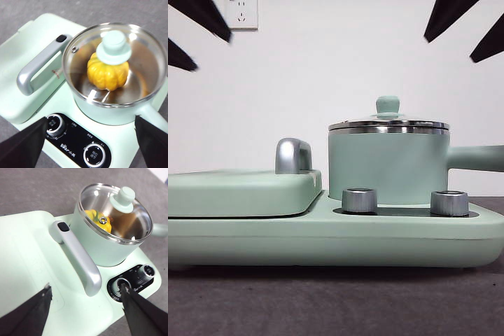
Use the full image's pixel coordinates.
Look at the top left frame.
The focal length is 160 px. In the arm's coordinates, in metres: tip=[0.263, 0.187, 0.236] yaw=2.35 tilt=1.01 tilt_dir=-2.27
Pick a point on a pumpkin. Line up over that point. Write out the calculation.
Pumpkin: at (108, 75)
Spot straight below the gripper: (103, 158)
Gap right in the image ≈ 0.018 m
Gap up in the image ≈ 0.125 m
Image right, in the arm's axes = (cos(yaw), sin(yaw)) = (cos(2.35), sin(2.35)) = (-0.703, 0.711)
Image up, in the arm's axes = (-sin(yaw), cos(yaw)) = (-0.711, -0.703)
Move = gap right · image right + gap up · image up = 0.018 · (-0.703, 0.711) + 0.125 · (-0.711, -0.703) = (-0.102, -0.075) m
New position = tip + move = (0.263, 0.187) + (-0.102, -0.075) = (0.161, 0.112) m
Length of the move = √((-0.102)² + (-0.075)²) = 0.127 m
Lined up to begin with (within 0.02 m)? 0.127 ≥ 0.02, so no
